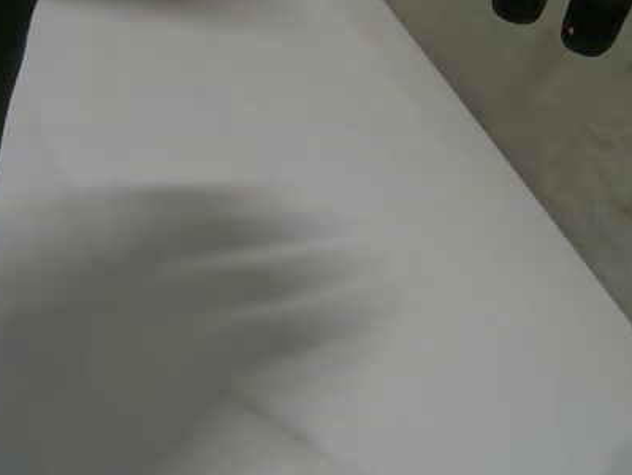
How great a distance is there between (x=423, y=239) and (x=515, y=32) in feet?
1.259

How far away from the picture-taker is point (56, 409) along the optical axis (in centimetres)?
16.5

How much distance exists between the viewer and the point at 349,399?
0.245 metres

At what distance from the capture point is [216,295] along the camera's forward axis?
230mm

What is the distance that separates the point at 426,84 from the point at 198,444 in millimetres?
506

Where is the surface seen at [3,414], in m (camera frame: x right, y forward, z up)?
(-0.076, 0.156, -0.043)

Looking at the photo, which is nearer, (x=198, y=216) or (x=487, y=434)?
(x=198, y=216)

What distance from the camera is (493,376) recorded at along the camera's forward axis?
1.105 feet

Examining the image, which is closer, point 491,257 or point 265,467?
point 265,467

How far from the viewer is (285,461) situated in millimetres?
206

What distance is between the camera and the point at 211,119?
0.298 metres

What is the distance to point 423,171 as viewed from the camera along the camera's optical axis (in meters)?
0.454

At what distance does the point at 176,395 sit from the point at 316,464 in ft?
0.181

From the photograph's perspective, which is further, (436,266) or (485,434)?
(436,266)

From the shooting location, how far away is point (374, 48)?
569mm

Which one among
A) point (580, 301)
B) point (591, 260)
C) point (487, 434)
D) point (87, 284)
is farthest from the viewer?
point (591, 260)

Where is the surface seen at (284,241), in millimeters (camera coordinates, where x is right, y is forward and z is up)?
(-14, 278, -1)

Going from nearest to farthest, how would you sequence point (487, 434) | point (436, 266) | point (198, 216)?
point (198, 216)
point (487, 434)
point (436, 266)

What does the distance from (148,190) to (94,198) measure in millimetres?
25

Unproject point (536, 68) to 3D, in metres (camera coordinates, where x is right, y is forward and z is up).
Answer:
(0.234, 0.646, 0.179)

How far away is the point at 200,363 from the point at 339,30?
0.387 metres

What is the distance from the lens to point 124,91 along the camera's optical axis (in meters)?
0.266

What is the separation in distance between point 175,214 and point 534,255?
0.366 metres
